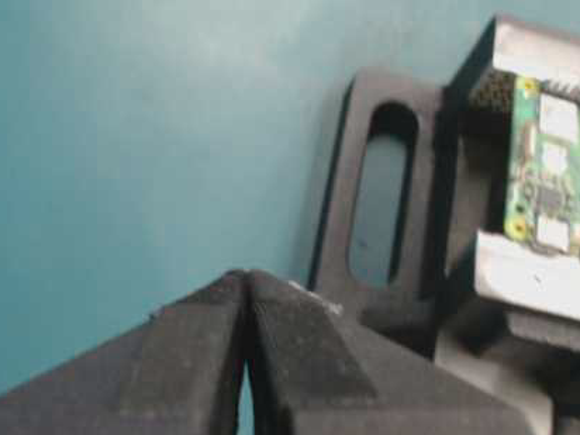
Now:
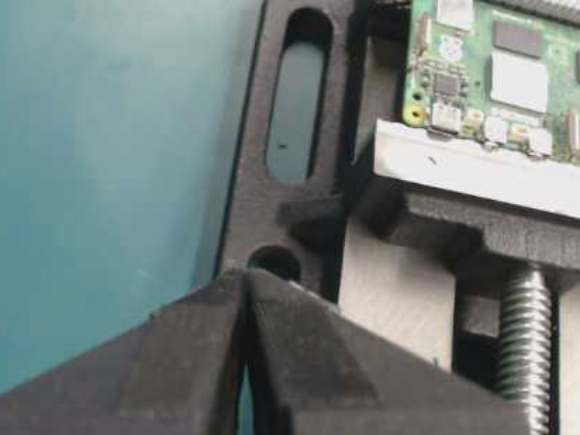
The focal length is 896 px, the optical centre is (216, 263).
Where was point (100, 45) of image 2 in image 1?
[178, 131]
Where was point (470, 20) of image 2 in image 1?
[574, 129]
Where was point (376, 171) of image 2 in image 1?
[477, 287]
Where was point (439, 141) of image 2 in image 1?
[543, 258]
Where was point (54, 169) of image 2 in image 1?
[127, 260]
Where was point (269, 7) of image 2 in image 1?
[353, 99]
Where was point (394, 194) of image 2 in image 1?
[494, 312]
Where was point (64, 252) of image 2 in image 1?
hidden
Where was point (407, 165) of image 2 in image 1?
[509, 283]
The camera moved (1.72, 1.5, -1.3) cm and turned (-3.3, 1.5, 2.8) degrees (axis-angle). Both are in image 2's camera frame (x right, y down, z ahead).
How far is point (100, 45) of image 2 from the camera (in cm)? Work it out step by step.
Match in image 1: (178, 131)
Lens distortion: small
Without the rotation = (178, 131) rotated by (3.3, -1.5, -2.8) degrees = (146, 80)
Disparity in x = 146 − 100 = 46 px
Pixels from centre = 146 − 216 = -70 px
Depth = (focal length × move right − pixels from centre × move ahead) ÷ disparity = (896 × 1.72 − (-70) × (-1.3)) ÷ 46 = (1541.12 − 91) ÷ 46 = 1450.12 ÷ 46 = 31.5 cm
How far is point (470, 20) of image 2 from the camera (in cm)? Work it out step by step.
Match in image 1: (574, 129)
Lens distortion: small
Without the rotation = (574, 129) rotated by (3.3, -1.5, -2.8) degrees = (543, 60)
Disparity in x = 543 − 470 = 73 px
Pixels from centre = 543 − 216 = 327 px
Depth = (focal length × move right − pixels from centre × move ahead) ÷ disparity = (896 × 1.72 − 327 × (-1.3)) ÷ 73 = (1541.12 − (-425.1)) ÷ 73 = 1966.22 ÷ 73 = 26.9 cm
